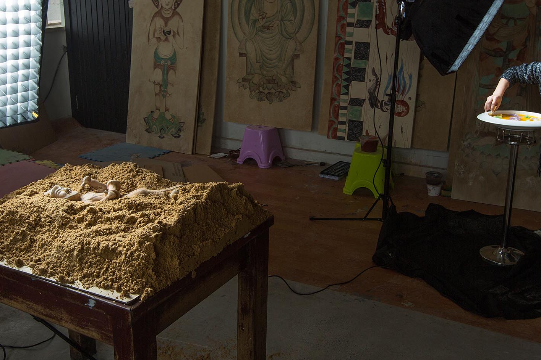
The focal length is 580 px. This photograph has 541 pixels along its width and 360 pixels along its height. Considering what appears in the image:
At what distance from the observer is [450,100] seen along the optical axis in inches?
179

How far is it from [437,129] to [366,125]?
58 cm

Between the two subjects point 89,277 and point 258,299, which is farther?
point 258,299

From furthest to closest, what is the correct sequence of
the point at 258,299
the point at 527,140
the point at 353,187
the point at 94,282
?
the point at 353,187, the point at 527,140, the point at 258,299, the point at 94,282

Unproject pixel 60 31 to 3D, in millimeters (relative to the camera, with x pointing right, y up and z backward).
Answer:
(-2339, 1655, -6340)

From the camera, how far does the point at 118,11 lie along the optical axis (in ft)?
19.4

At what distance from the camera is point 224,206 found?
192cm

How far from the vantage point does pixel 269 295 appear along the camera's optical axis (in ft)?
10.2

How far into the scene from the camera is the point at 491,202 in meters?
4.41

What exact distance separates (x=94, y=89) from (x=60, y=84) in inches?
17.8

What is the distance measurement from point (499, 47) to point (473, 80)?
0.29 m

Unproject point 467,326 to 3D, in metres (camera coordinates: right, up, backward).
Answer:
(0.96, -0.71, -2.91)

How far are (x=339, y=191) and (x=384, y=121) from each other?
0.72 meters

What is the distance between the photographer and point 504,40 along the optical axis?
4188 mm

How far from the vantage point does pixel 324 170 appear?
16.3 feet

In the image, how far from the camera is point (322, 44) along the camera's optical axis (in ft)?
16.3

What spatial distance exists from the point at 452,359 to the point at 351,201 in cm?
193

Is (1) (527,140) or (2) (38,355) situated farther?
(1) (527,140)

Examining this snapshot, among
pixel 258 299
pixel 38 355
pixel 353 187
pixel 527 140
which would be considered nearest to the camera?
pixel 258 299

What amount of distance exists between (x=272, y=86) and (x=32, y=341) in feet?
10.3

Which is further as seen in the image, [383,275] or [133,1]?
[133,1]

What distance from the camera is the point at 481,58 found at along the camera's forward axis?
4.25 m

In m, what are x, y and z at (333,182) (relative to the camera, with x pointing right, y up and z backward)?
(0.52, -0.01, -4.85)
